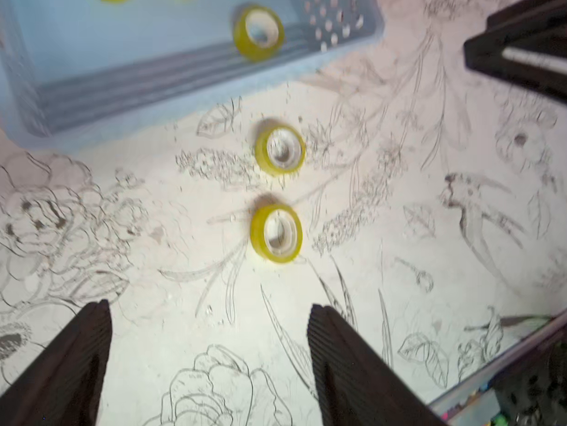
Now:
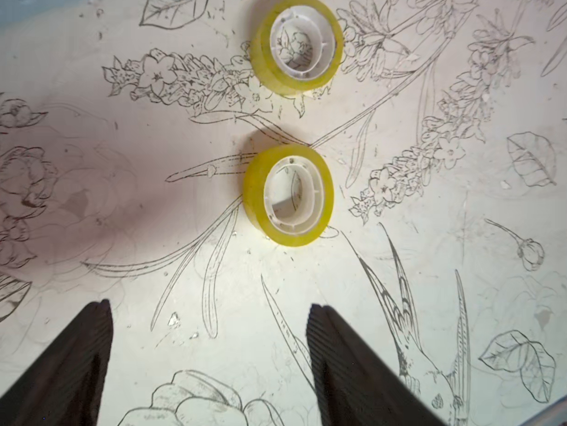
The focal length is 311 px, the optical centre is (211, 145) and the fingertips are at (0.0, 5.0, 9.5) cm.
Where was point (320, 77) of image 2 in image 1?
[293, 166]
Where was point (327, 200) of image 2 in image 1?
[298, 239]
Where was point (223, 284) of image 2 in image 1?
[238, 289]
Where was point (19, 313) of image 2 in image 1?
[120, 300]
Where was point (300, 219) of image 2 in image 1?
[283, 250]
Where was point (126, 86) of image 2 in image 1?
[187, 167]
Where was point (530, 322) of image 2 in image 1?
[428, 328]
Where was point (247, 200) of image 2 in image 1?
[253, 236]
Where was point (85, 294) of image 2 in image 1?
[158, 290]
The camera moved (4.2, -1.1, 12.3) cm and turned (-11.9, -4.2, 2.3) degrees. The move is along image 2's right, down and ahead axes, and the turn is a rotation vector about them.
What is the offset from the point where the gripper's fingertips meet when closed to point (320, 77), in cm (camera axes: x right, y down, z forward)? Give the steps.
In image 1: (293, 166)
Lens distortion: small, but non-square pixels can throw off triangulation
Depth by eye ≈ 15.8 cm
Right of the camera ≈ 5.5 cm
Down from the camera ≈ -3.3 cm
From the fingertips = (right, down, depth) - fingertips = (5.5, -3.3, 15.8) - (0.0, 5.0, 9.5) = (5.5, -8.3, 6.3) cm
Between the fingers? no
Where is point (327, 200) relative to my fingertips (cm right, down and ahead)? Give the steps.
In image 1: (298, 239)
Lens distortion: small, but non-square pixels can throw off triangulation
Depth by eye ≈ 15.9 cm
Right of the camera ≈ 5.9 cm
Down from the camera ≈ 2.6 cm
From the fingertips = (right, down, depth) - fingertips = (5.9, 2.6, 15.9) - (0.0, 5.0, 9.5) = (5.9, -2.4, 6.4) cm
Between the fingers? no
